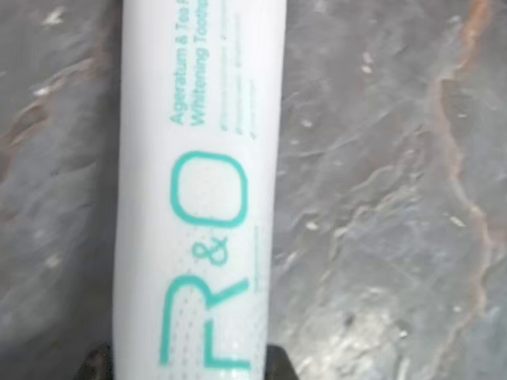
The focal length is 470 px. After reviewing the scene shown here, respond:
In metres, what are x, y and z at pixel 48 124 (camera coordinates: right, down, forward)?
(-0.049, -0.014, 0.105)

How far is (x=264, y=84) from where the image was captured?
0.11 metres

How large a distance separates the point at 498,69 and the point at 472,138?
2.6 centimetres

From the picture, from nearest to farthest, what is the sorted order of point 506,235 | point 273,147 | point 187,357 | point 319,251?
point 187,357 → point 273,147 → point 319,251 → point 506,235

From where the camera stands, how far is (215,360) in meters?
0.08

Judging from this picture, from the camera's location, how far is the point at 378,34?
0.473 feet

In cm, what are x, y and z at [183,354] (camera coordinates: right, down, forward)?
(-1.2, 2.5, 8.2)

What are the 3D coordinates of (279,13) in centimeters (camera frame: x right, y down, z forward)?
(0.6, -4.1, 11.6)

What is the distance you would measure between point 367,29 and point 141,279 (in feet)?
0.32

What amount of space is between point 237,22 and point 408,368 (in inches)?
3.49

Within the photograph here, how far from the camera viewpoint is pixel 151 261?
0.09 m

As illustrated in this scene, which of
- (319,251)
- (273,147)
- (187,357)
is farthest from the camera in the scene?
(319,251)

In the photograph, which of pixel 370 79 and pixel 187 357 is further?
pixel 370 79

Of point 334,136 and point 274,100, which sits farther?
point 334,136

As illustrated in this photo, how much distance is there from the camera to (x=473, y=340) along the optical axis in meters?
0.14

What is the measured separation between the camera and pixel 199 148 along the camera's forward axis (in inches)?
3.67

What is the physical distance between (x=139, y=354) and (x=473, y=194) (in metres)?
0.11

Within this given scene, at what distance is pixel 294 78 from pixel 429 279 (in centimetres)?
6.0

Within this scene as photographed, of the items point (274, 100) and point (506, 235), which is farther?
point (506, 235)

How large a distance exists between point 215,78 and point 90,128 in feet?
0.11

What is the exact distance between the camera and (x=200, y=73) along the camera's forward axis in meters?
0.10

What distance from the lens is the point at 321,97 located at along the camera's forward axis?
13.4cm

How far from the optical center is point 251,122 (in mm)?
100
